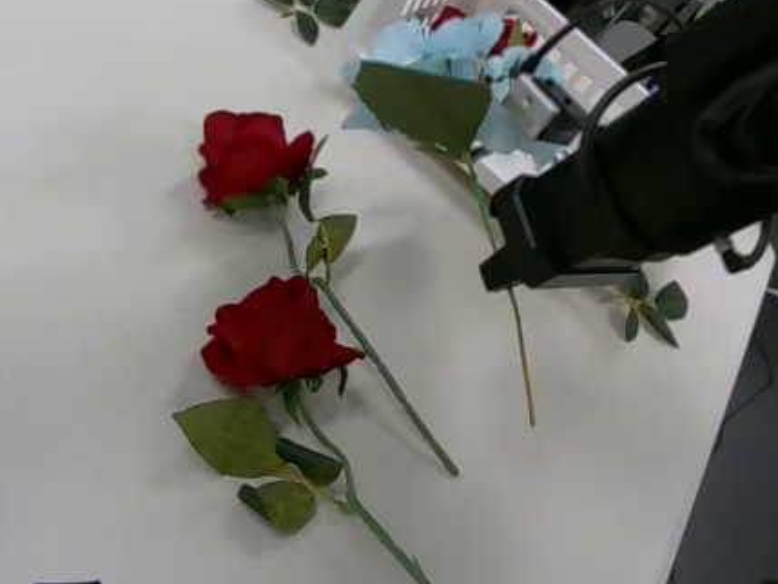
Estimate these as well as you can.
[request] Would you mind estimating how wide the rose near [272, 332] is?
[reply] approx. 7.4 cm
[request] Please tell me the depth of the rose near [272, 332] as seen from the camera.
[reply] approx. 42.9 cm
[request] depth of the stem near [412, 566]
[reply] approx. 44.0 cm
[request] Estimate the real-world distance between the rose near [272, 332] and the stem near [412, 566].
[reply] approx. 17.0 cm
